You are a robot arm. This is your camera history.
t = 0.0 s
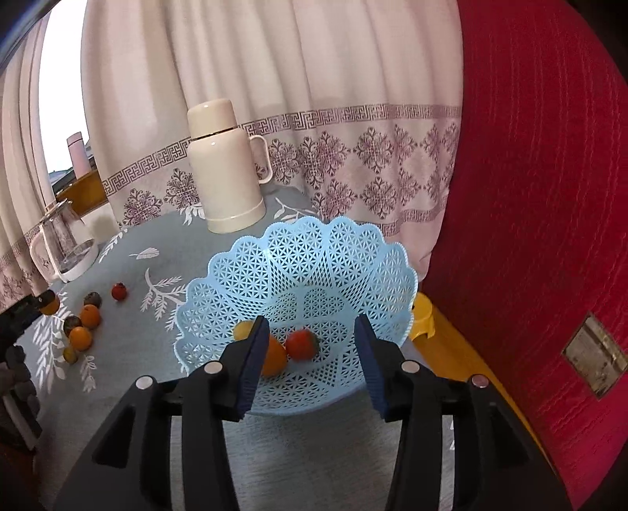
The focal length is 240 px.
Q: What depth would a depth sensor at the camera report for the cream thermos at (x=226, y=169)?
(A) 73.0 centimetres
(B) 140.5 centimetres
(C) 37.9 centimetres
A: (C) 37.9 centimetres
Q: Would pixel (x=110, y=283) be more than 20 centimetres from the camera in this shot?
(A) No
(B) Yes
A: (B) Yes
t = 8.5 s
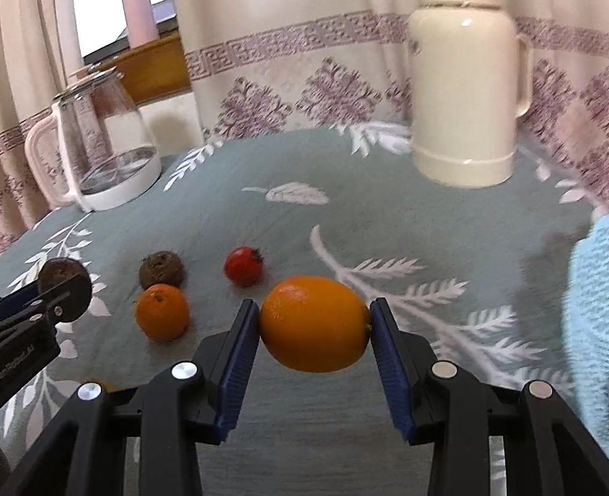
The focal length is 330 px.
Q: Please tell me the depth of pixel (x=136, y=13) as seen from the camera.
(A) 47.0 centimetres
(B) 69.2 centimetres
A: (A) 47.0 centimetres
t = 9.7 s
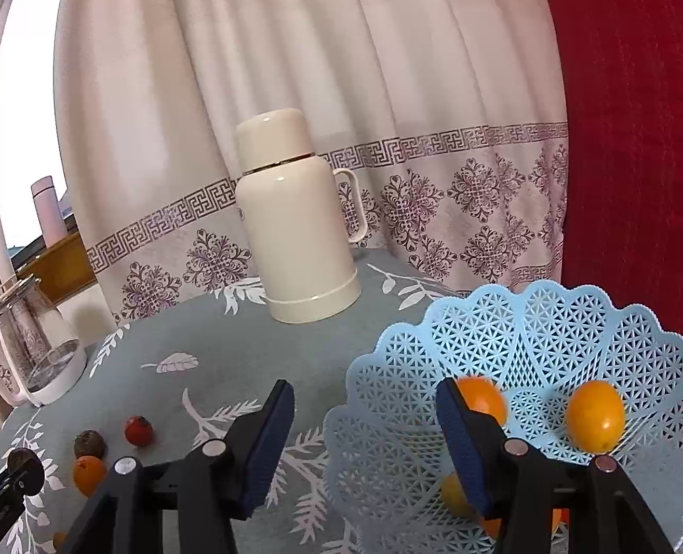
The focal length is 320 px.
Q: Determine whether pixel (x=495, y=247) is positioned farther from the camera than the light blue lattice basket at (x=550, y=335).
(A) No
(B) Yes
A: (B) Yes
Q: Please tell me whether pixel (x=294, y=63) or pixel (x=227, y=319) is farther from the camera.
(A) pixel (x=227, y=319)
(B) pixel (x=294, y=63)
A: (B) pixel (x=294, y=63)
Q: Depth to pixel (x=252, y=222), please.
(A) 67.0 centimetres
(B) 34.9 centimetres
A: (B) 34.9 centimetres
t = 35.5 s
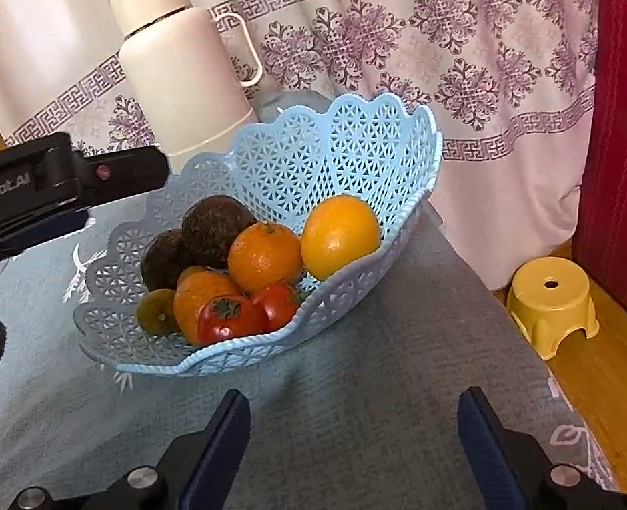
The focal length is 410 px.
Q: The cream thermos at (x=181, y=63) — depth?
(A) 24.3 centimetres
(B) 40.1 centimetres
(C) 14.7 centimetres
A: (B) 40.1 centimetres
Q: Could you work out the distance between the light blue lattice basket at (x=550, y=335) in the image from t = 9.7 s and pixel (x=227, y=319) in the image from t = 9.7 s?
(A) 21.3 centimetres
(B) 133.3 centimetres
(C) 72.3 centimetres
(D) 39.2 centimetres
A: (D) 39.2 centimetres
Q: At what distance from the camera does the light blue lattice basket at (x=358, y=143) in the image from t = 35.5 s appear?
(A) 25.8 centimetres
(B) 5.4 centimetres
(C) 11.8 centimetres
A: (A) 25.8 centimetres
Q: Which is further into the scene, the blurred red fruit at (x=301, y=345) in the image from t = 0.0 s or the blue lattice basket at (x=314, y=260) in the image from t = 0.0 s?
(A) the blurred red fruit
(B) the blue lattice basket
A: (B) the blue lattice basket
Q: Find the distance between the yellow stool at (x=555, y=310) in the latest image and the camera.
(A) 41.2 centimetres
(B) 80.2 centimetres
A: (B) 80.2 centimetres
